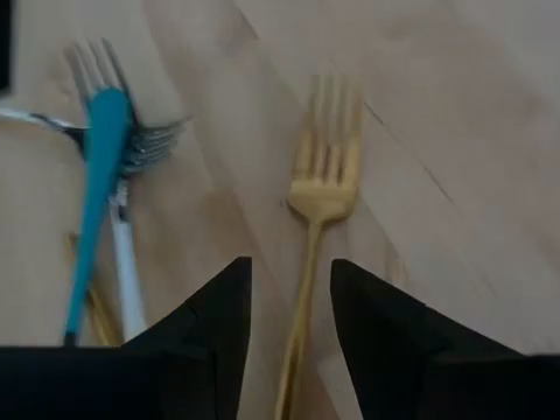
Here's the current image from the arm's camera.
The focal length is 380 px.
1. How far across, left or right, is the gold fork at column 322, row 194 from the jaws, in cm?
1.3 to the right
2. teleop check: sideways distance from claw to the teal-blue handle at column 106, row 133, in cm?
8.3 to the left
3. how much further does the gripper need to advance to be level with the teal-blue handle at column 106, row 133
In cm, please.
7.8
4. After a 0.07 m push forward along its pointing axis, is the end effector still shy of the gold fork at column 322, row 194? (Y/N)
N
